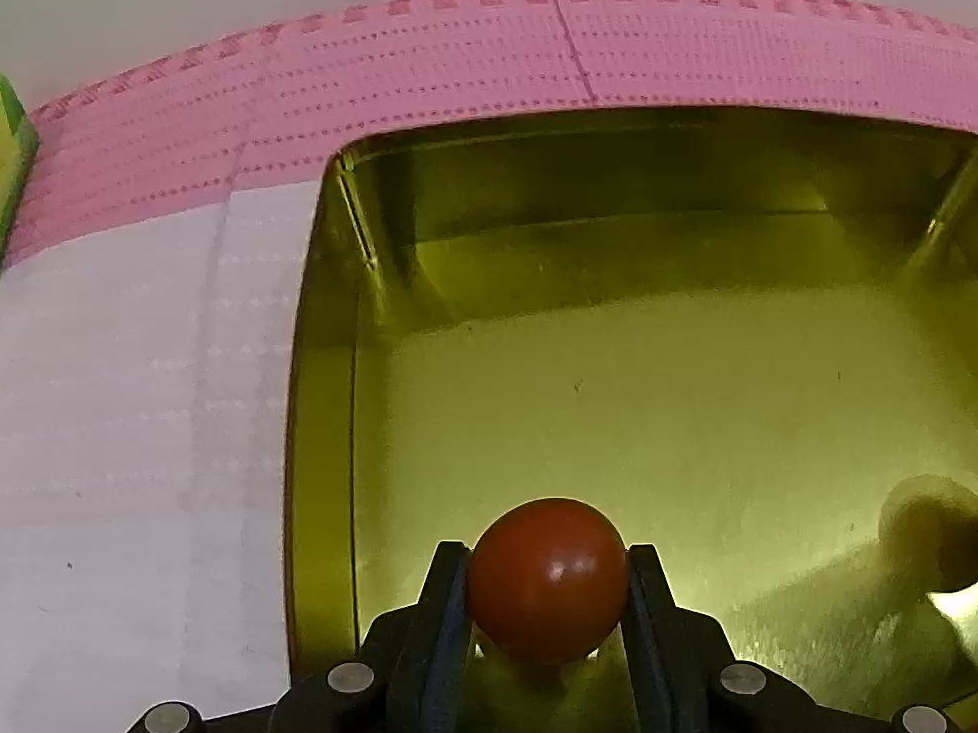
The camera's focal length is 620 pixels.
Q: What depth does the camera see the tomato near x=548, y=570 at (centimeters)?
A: 10.2 centimetres
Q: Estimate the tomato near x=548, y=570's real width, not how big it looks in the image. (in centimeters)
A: 2.9 centimetres
